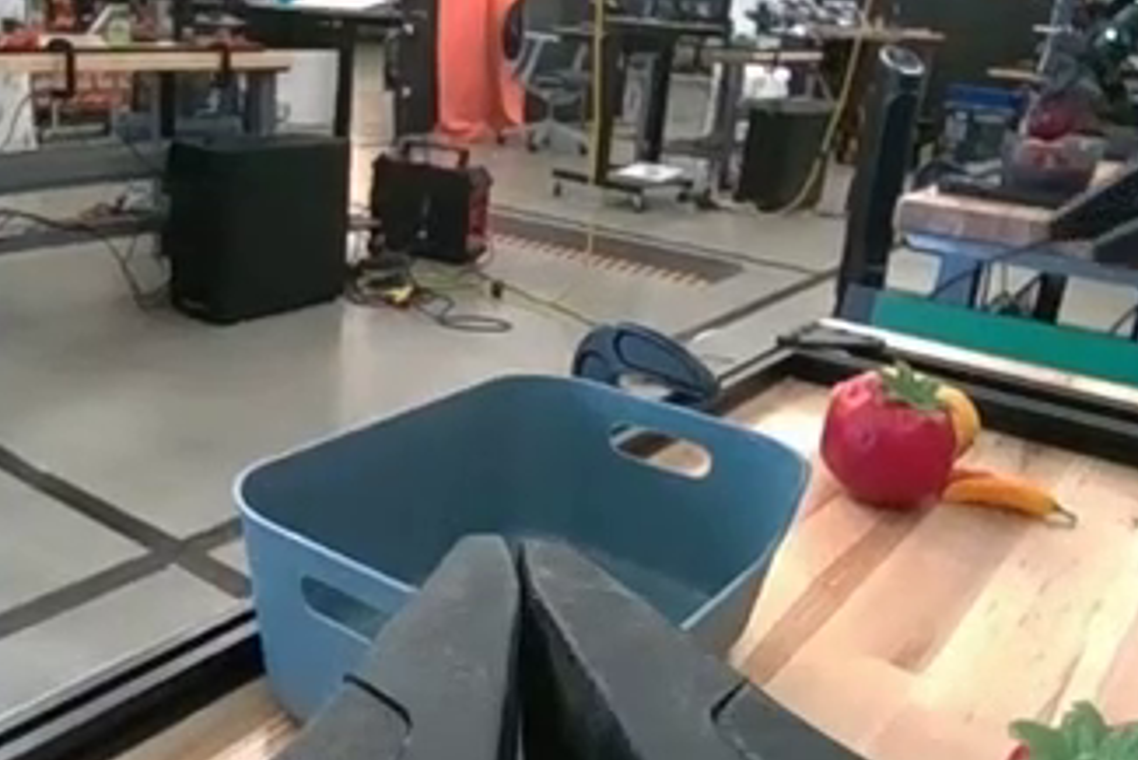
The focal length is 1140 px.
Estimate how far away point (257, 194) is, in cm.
394.7
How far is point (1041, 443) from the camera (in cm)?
70.8
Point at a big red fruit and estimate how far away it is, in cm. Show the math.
Pixel: (891, 439)
Edges: (887, 369), (887, 506)
Span in the image = 506 − 369 = 137 px
Real span ≈ 7.2 cm
Depth = focal length × real span ÷ span in the image = 1140 × 7.2 ÷ 137 = 59.9 cm
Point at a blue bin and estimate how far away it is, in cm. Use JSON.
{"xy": [495, 460], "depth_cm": 50.6}
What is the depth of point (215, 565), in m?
2.36
